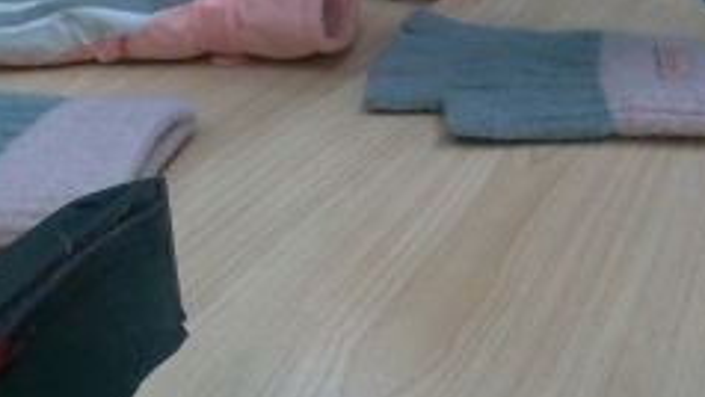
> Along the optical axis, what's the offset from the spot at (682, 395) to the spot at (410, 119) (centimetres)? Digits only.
11.9
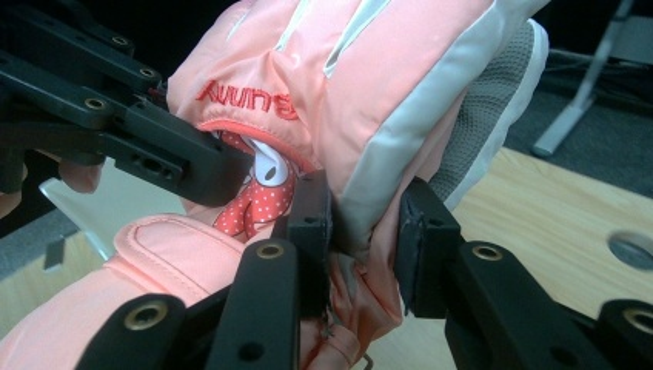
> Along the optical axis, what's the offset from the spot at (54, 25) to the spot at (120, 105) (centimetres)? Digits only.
-2.3
